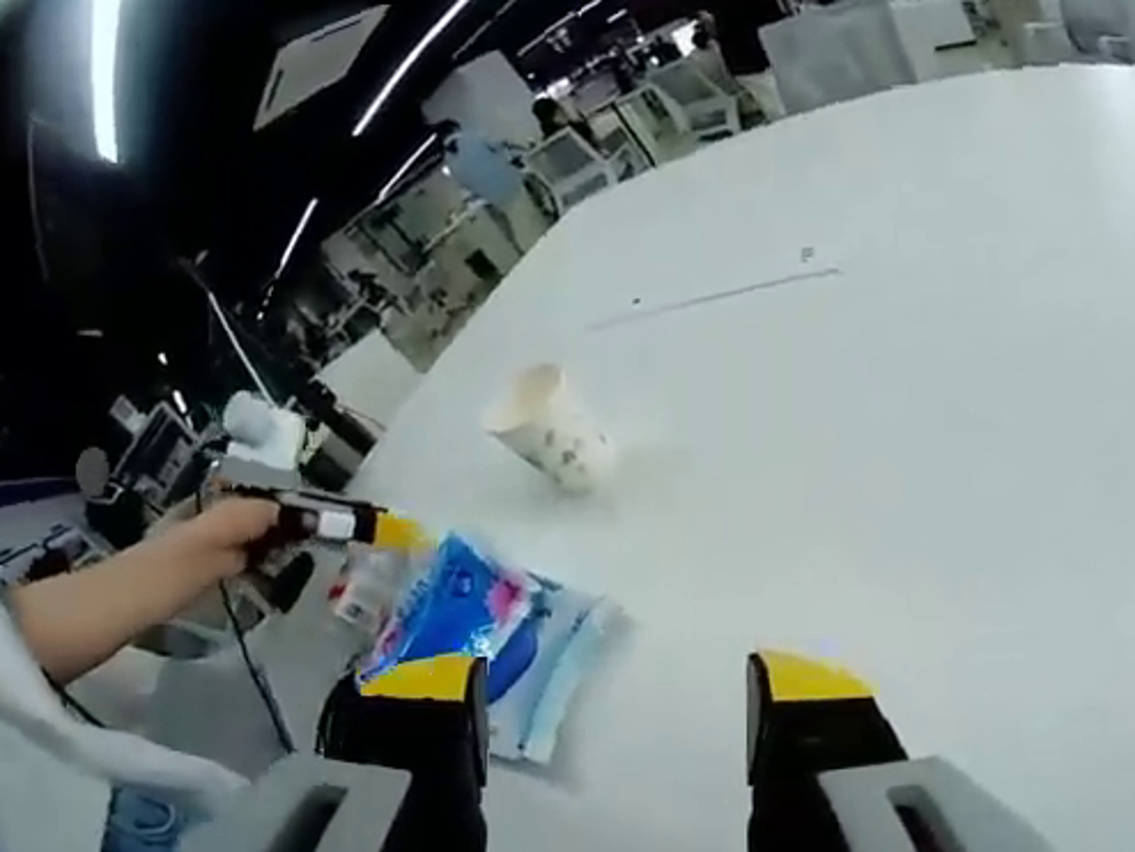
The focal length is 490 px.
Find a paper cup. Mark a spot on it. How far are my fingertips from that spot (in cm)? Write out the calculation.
Where the fingertips would meet: at (645, 638), depth ≈ 12.8 cm
Paper cup: at (538, 421), depth ≈ 31.1 cm
Ahead = object depth - fingertip depth = 31.1 - 12.8 = 18.3 cm
Right of the fingertips ≈ -5.4 cm
Down from the fingertips ≈ -6.8 cm
Distance = sqrt(ahead^2 + right^2 + down^2) = sqrt(18.3^2 + (-5.4)^2 + (-6.8)^2) = 20.3 cm
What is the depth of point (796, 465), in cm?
26.0
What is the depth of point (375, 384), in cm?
212.2
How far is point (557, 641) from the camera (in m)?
0.26
